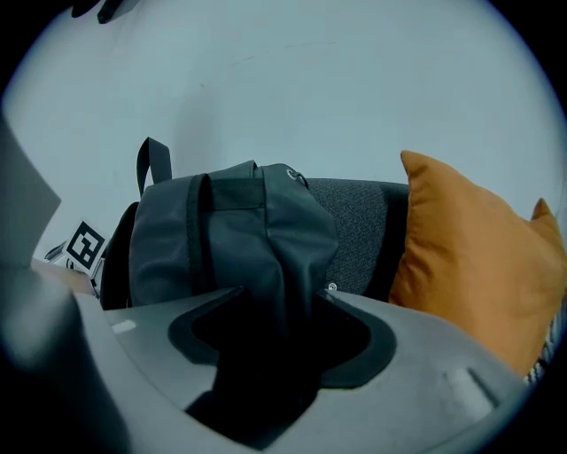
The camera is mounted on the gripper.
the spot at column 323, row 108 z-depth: 22.2 centimetres.
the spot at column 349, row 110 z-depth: 21.7 centimetres.
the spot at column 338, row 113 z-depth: 22.3 centimetres.
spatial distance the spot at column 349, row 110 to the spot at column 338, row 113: 2.7 centimetres.
